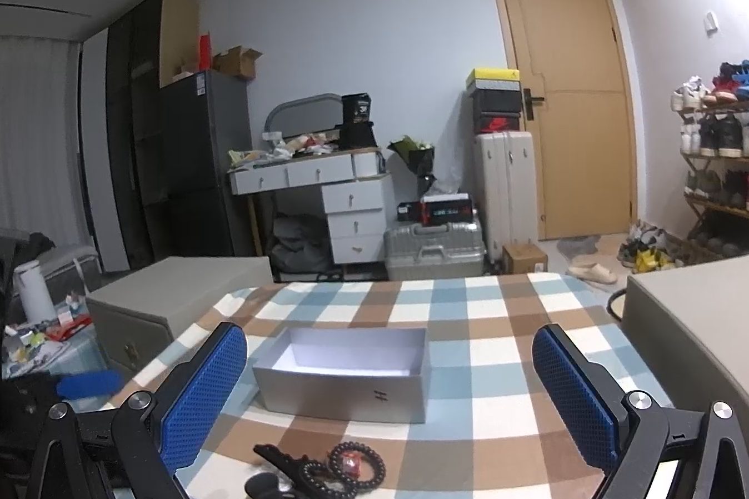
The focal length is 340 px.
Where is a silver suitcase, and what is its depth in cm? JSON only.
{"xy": [452, 250], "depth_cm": 157.3}
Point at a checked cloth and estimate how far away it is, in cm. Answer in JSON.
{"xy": [492, 480], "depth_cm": 21.7}
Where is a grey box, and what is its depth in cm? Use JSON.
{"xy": [349, 365], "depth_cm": 40.2}
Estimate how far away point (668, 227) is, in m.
1.680
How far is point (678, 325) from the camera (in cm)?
28.8
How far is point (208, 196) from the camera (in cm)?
195.9
